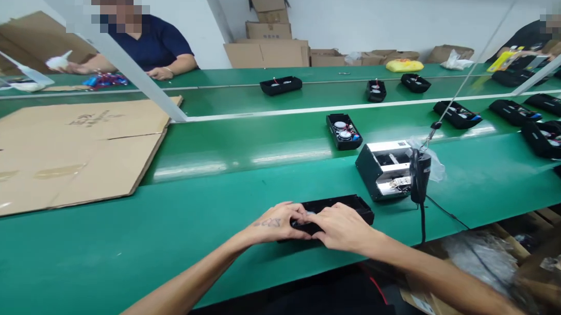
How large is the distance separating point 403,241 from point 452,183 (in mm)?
331

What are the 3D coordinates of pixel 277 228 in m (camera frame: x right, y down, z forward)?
(-0.004, 0.177, 0.310)

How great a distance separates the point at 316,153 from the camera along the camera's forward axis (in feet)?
1.976

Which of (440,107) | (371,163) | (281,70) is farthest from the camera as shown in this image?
(281,70)

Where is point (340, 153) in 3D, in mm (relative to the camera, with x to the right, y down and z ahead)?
(231, -21, 593)

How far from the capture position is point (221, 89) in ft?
3.596

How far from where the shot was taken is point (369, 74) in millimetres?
1078

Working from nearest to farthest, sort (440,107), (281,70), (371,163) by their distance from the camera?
(371,163)
(440,107)
(281,70)

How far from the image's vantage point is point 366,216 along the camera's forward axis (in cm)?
32.8

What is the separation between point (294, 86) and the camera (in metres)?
0.961

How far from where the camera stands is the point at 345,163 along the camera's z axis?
53.0 cm

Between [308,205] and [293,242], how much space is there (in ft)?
0.378

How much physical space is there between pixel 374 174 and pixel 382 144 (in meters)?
0.113

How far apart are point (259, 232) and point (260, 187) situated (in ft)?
0.774

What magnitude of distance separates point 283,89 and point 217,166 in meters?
0.679

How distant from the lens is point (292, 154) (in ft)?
2.030

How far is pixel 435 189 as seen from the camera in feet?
1.335

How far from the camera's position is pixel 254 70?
1266 mm

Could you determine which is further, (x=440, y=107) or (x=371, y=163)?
(x=440, y=107)

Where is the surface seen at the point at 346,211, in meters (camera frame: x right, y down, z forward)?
(0.126, 0.142, 0.291)

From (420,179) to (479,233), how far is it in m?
0.880

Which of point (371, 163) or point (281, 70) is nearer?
point (371, 163)
